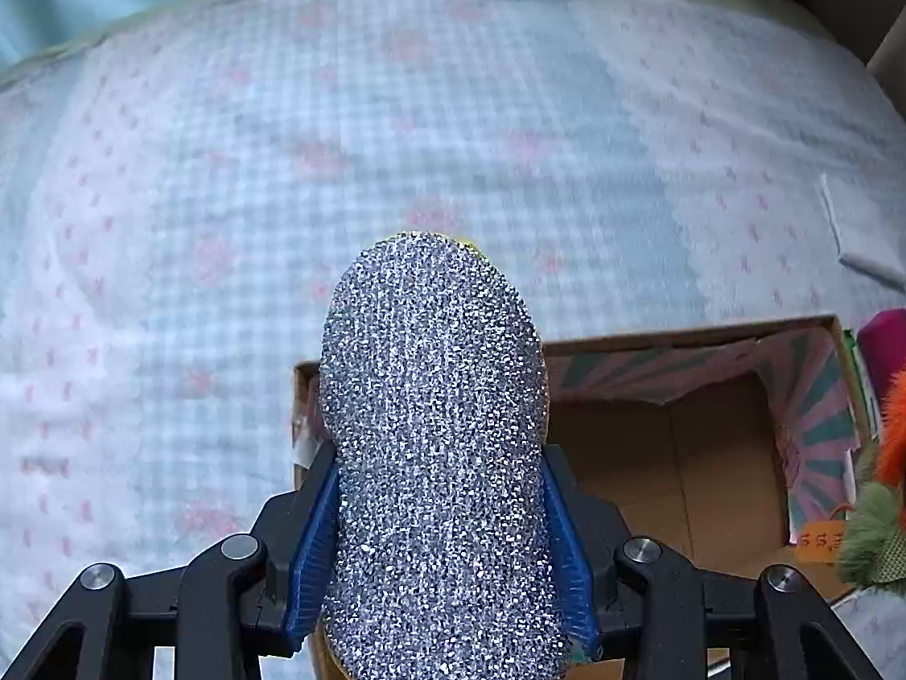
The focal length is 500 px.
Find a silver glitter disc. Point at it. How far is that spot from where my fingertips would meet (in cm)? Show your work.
Where the fingertips would meet: pixel (442, 460), depth ≈ 13.1 cm
Silver glitter disc: pixel (440, 616), depth ≈ 7.5 cm
Forward = object depth - fingertip depth = 7.5 - 13.1 = -5.6 cm
Right of the fingertips ≈ 0.0 cm
Down from the fingertips ≈ 1.4 cm
Total distance = √(forward² + right² + down²) = √((-5.6)² + 0.0² + 1.4²) = 5.8 cm
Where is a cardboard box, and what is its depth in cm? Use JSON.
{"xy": [694, 471], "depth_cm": 29.5}
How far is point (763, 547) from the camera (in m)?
0.275
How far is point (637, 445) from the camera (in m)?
0.301
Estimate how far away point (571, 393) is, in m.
0.287
